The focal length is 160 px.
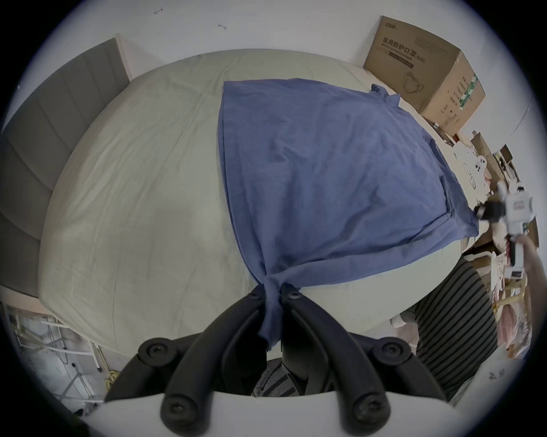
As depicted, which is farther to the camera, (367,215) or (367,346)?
(367,215)

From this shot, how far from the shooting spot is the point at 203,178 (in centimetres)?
18.9

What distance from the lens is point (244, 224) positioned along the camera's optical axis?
170 mm

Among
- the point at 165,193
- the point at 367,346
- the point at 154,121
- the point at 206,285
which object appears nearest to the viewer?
the point at 367,346

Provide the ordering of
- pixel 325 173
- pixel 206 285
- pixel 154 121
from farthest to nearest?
1. pixel 154 121
2. pixel 325 173
3. pixel 206 285

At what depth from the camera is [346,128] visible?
261 millimetres

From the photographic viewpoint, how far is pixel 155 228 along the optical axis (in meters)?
0.159

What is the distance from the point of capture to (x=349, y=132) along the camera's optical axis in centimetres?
25.8

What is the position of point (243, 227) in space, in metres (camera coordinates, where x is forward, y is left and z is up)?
(0.169, 0.032, -0.008)

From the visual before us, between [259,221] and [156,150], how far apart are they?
8.36 inches

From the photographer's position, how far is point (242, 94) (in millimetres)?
280

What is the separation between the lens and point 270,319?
0.084 metres

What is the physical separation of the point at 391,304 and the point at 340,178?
0.184 meters

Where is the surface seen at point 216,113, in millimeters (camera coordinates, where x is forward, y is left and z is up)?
(245, 106, 194)

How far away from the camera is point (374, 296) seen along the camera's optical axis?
0.510ft

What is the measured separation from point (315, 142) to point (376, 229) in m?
0.158

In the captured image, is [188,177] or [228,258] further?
[188,177]

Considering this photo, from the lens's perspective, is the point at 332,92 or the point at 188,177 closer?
the point at 188,177

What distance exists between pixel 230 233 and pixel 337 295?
0.438 ft

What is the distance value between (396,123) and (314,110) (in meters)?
0.283

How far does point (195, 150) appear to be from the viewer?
20.6 centimetres

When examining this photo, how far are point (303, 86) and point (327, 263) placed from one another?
42.9 centimetres

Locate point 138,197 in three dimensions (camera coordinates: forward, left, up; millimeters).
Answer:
(171, 185, 30)
